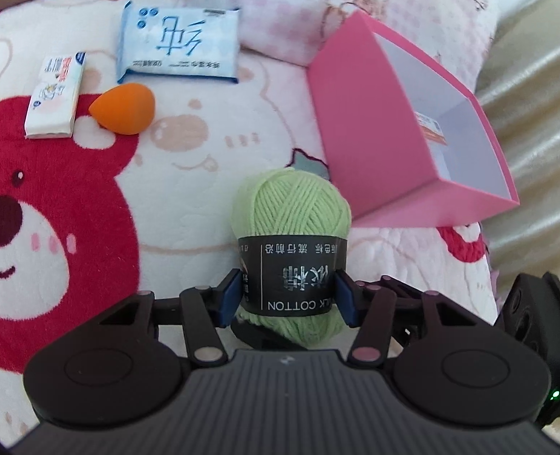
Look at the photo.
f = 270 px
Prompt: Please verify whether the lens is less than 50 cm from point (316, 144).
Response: Yep.

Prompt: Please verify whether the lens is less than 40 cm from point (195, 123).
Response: Yep.

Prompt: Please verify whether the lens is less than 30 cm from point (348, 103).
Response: Yep.

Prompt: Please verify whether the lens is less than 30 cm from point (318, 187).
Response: Yep.

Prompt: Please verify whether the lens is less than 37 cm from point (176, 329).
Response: Yep.

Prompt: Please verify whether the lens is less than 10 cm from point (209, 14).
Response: Nope.

